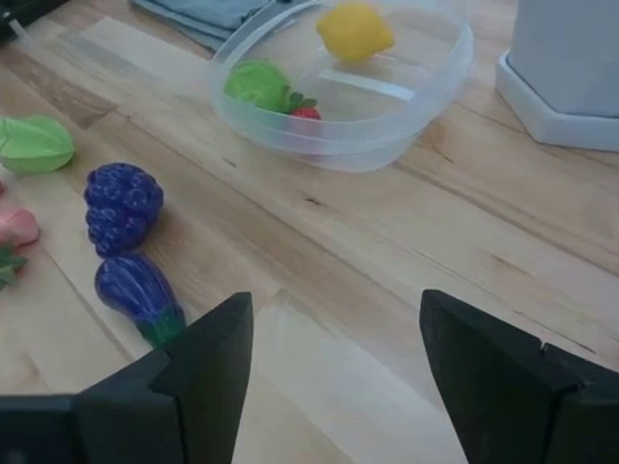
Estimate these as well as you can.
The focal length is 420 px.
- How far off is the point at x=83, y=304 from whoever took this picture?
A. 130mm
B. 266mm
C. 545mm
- B. 266mm
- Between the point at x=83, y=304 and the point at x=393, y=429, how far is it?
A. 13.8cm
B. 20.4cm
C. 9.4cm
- B. 20.4cm
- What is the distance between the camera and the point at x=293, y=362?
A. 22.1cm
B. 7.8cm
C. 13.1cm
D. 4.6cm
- A. 22.1cm
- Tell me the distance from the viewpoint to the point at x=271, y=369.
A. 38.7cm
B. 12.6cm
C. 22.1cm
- C. 22.1cm
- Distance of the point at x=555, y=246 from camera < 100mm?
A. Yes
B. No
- B. No
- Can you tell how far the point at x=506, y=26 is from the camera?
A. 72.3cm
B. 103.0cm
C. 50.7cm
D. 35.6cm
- D. 35.6cm
